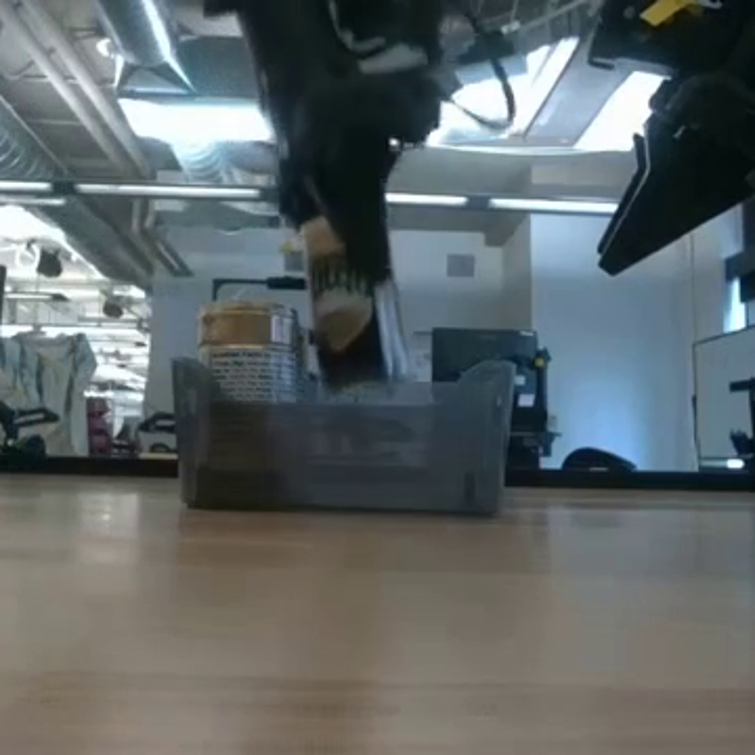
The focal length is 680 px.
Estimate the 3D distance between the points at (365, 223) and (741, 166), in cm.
19.8
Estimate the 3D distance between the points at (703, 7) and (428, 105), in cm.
16.2
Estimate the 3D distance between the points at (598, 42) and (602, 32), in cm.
0.5
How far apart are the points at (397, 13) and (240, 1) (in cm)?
10.1
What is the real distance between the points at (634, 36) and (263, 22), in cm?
21.8
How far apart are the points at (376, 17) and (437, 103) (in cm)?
6.7
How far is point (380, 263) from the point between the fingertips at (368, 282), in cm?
3.5
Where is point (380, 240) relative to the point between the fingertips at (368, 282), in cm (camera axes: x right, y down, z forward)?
0.7, -2.1, -3.8
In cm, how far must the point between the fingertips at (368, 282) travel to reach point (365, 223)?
5.3
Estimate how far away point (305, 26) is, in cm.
42.0
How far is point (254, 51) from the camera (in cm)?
43.5
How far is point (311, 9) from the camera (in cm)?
42.3
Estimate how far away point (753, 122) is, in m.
0.28
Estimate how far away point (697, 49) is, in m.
0.33
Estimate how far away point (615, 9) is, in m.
0.34
